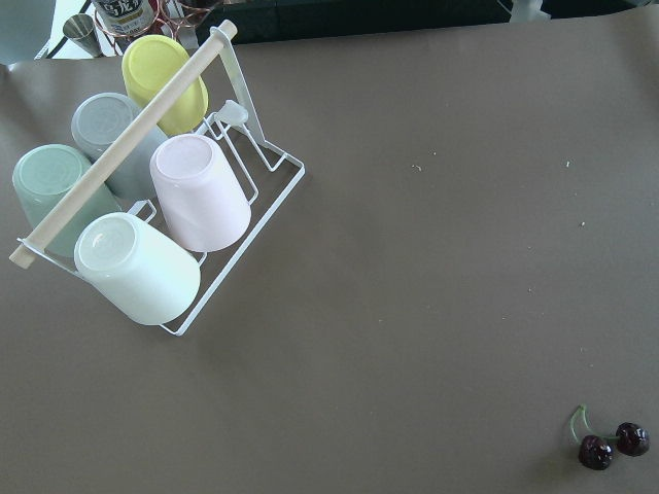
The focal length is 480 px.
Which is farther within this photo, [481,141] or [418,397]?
[481,141]

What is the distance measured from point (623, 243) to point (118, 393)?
0.536 meters

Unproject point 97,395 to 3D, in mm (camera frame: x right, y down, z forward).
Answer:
(-229, 144, 471)

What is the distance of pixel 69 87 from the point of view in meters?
0.591

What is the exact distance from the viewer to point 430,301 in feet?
1.602

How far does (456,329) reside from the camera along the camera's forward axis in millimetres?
478

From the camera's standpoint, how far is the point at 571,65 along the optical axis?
57.2cm

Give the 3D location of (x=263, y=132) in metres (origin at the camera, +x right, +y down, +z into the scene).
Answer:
(-0.078, -0.137, 0.560)

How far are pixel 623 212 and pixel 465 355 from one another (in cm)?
23.4

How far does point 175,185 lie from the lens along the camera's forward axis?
0.362 m

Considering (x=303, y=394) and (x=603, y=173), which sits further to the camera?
(x=603, y=173)

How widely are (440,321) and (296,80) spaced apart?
332 mm

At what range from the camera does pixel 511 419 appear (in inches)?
17.69

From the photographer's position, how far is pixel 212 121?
0.564 meters

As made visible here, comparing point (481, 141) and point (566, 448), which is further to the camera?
point (481, 141)

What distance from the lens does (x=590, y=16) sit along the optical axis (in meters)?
0.593

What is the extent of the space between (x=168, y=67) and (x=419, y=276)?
30.7cm

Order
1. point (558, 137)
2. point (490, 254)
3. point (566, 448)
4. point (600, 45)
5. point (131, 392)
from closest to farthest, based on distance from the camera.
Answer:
1. point (566, 448)
2. point (131, 392)
3. point (490, 254)
4. point (558, 137)
5. point (600, 45)

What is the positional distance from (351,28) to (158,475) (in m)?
0.542

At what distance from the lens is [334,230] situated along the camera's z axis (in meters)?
0.518

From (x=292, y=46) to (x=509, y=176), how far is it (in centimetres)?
30.7

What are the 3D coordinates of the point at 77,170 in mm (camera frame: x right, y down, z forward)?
(-197, -62, 374)

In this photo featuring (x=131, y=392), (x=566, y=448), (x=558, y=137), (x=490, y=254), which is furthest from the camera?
(x=558, y=137)
